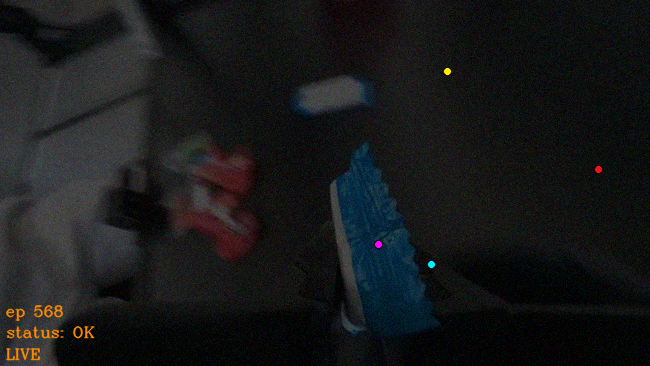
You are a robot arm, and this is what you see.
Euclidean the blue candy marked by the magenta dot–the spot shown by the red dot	33.3 centimeters
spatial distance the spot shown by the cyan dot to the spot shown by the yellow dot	37.2 centimeters
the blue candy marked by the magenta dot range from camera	7.4 centimeters
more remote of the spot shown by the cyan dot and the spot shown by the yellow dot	the spot shown by the yellow dot
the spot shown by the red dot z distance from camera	30.1 centimeters
